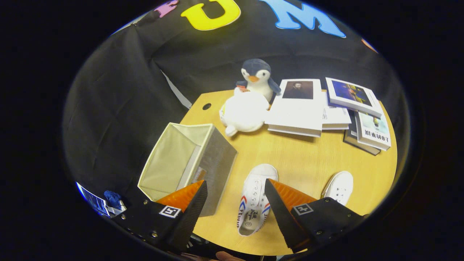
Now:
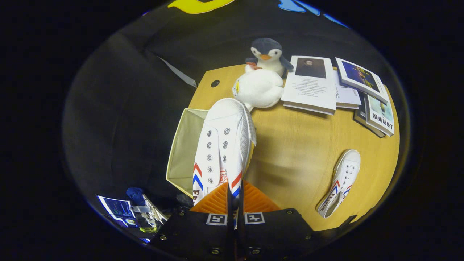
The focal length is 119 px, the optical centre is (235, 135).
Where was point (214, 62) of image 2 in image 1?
[209, 85]
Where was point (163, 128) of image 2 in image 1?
[150, 144]
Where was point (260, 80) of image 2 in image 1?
[246, 104]
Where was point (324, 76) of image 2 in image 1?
[311, 97]
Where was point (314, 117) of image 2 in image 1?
[300, 142]
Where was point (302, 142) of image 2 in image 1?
[286, 168]
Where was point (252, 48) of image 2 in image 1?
[242, 70]
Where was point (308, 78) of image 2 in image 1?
[295, 100]
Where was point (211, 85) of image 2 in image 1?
[203, 108]
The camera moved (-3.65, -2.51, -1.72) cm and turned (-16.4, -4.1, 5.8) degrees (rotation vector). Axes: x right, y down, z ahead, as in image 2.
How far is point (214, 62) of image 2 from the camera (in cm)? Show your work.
Same point in image 1: (209, 85)
Lens distortion: too large to triangulate
Depth ≈ 64.8 cm
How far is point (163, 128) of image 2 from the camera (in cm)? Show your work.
Same point in image 1: (150, 144)
Lens distortion: too large to triangulate
Depth ≈ 88.2 cm
